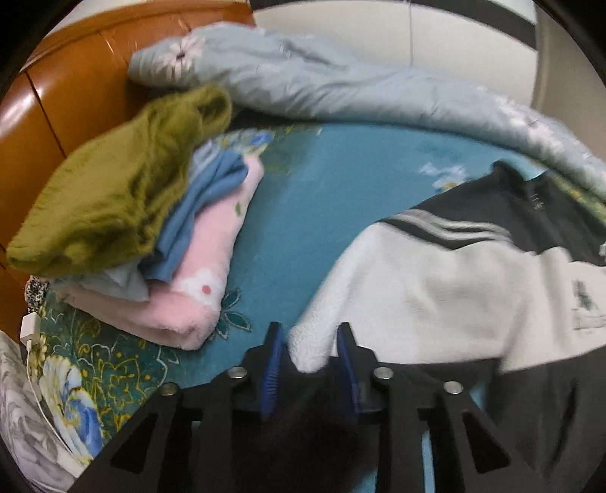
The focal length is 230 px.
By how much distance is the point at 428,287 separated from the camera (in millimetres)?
162

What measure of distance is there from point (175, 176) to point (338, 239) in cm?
15.6

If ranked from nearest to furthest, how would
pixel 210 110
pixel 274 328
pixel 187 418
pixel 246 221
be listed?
pixel 187 418 < pixel 274 328 < pixel 210 110 < pixel 246 221

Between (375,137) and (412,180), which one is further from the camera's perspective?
(375,137)

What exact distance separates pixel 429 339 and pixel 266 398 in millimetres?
121

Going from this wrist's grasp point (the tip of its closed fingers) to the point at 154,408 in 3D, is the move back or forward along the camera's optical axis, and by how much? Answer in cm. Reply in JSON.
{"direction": "back", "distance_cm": 7.7}

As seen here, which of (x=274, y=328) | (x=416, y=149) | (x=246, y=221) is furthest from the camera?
(x=416, y=149)

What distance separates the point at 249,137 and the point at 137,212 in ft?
1.29

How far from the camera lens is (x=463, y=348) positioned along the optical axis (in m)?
0.12

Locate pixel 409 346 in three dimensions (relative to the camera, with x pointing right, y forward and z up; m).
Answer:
(0.070, 0.140, -0.056)

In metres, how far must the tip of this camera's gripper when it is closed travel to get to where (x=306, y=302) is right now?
0.06

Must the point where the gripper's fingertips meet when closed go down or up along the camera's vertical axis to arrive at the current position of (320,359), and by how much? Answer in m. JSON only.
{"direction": "down", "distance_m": 0.026}

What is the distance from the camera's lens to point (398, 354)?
138 millimetres

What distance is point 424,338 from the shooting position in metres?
0.14

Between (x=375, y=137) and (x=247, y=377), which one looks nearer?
(x=247, y=377)

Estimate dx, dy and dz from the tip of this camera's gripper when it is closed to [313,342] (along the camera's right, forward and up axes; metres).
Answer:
(0.005, 0.015, -0.016)

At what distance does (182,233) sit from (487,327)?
0.746ft

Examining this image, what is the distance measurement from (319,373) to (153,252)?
0.13 meters

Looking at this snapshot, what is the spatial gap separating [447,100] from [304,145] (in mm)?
358

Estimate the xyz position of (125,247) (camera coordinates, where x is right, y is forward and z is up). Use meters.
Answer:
(-0.098, 0.097, 0.009)

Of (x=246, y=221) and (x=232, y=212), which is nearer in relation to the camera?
(x=232, y=212)

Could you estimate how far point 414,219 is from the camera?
0.21m

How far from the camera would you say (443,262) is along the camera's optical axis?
0.17 meters

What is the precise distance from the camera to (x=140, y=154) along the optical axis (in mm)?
89

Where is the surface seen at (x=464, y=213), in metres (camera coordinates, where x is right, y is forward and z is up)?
(0.175, 0.209, 0.057)

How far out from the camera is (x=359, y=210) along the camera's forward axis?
9.69 inches

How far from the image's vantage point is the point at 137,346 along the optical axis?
6.56 inches
